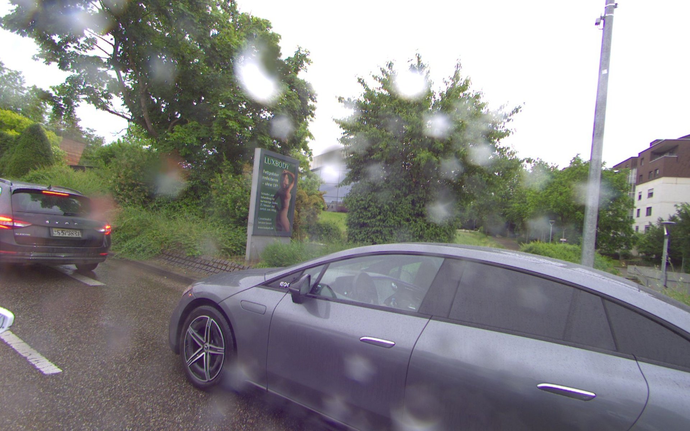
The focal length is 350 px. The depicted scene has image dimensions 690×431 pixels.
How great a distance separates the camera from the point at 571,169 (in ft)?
127

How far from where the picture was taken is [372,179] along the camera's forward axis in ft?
25.6

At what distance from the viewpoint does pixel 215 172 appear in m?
11.3

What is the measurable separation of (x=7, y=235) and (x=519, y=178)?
9.26 meters

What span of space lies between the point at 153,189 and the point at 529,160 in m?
10.8

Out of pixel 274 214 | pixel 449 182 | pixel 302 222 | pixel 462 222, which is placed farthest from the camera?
pixel 302 222

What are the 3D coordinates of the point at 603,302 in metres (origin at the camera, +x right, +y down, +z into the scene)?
(1.30, 0.38, 1.80)

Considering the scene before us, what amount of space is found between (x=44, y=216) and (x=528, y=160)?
8557 millimetres

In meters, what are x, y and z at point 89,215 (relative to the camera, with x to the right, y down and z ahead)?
(-4.27, -0.16, 5.88)

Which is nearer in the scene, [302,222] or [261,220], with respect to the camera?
[261,220]

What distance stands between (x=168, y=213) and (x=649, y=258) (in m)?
61.9

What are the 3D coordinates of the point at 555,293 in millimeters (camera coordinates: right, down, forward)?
(1122, 353, 1903)

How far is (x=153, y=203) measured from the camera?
11516mm

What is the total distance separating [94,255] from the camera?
6.12 meters

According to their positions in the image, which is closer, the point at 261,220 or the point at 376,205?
the point at 376,205

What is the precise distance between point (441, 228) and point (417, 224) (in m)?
0.62

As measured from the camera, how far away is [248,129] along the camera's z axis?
1027 cm

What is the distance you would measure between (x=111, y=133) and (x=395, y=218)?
13.2 metres

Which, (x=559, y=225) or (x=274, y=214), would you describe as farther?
(x=559, y=225)

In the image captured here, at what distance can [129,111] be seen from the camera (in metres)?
13.3

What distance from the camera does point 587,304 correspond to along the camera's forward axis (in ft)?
6.12

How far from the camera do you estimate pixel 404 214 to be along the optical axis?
716 centimetres

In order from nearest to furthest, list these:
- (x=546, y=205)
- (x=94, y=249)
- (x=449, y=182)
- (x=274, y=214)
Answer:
1. (x=94, y=249)
2. (x=449, y=182)
3. (x=274, y=214)
4. (x=546, y=205)
